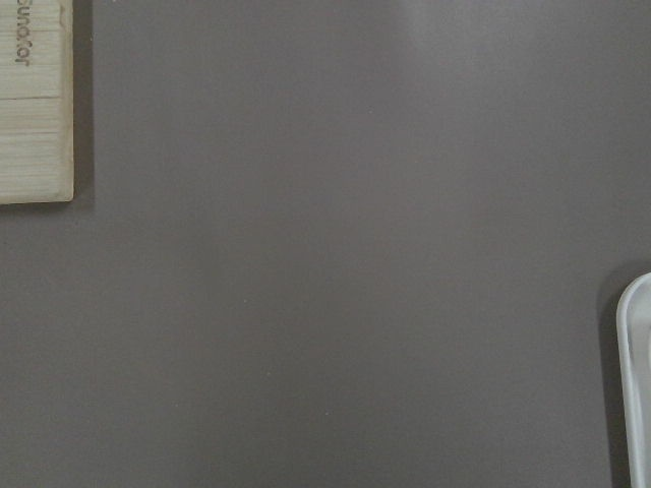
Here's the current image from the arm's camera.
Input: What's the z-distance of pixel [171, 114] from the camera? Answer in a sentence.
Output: Judging by eye, pixel [171, 114] is 0.319 m from the camera.
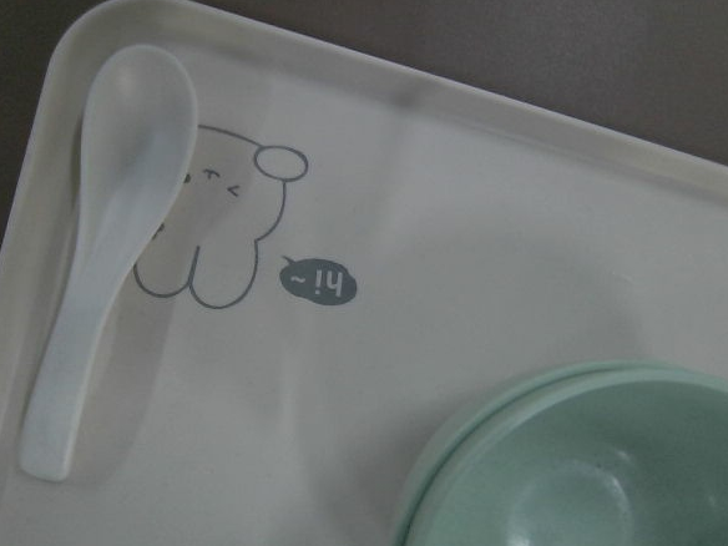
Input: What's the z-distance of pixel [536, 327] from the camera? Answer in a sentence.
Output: Judging by eye, pixel [536, 327] is 0.221 m from the camera.
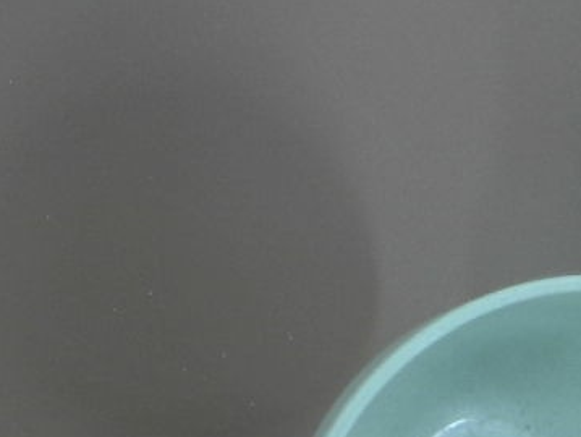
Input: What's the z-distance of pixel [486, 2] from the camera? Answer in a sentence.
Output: Judging by eye, pixel [486, 2] is 0.297 m from the camera.
